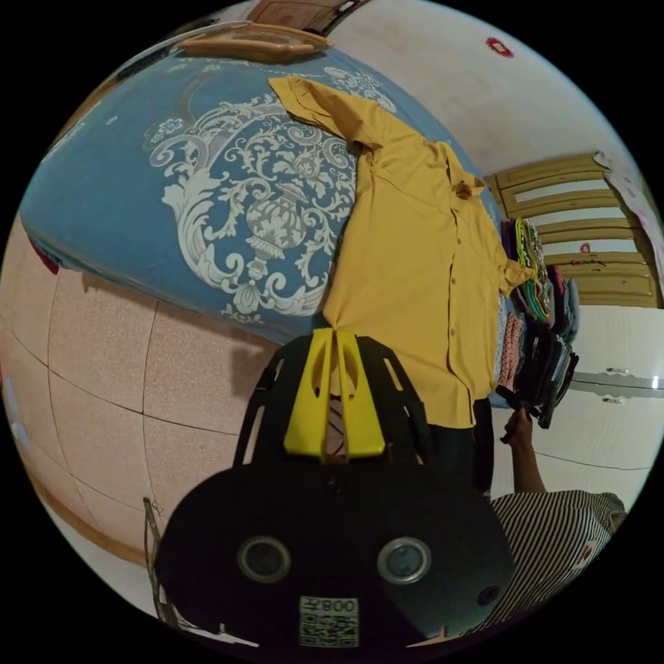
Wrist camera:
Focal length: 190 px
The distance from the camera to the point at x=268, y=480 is 48 mm.
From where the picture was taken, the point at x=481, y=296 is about 480 mm away.
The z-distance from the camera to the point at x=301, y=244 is 234 mm.
